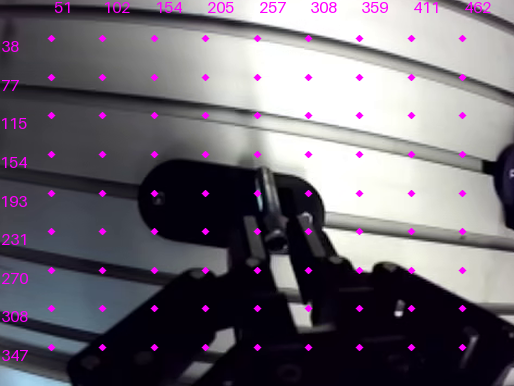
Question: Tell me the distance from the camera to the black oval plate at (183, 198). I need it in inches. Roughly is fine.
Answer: Maybe 9 inches.

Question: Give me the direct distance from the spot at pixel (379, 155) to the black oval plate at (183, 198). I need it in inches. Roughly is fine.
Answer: Around 5 inches, point to point.

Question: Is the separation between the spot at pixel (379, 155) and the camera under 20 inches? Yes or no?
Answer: Yes

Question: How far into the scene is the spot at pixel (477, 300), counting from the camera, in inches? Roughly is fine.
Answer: It's 11 inches away.

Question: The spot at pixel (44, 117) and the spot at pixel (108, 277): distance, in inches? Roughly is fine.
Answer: Around 4 inches.

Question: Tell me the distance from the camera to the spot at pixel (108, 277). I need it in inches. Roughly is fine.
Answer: It's about 9 inches away.

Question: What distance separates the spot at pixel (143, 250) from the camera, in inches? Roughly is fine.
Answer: 9 inches or so.

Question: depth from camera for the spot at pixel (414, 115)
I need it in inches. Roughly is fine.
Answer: Close to 9 inches.

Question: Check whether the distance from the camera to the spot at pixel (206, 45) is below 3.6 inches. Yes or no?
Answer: No

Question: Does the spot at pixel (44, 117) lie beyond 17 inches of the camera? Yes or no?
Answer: No

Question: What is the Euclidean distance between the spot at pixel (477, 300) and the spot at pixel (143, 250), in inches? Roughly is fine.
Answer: 9 inches or so.

